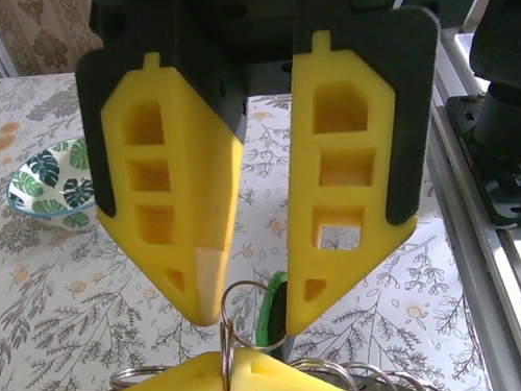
How much do the fingers need to go left or right to get in line with the leaf-patterned bowl at x=51, y=186? A rough figure will do. Reply in plain English.
=> It's 18 cm left.
Depth reading at the leaf-patterned bowl at x=51, y=186? A rough figure will do. Reply in plain English.
=> The leaf-patterned bowl at x=51, y=186 sits about 42 cm away.
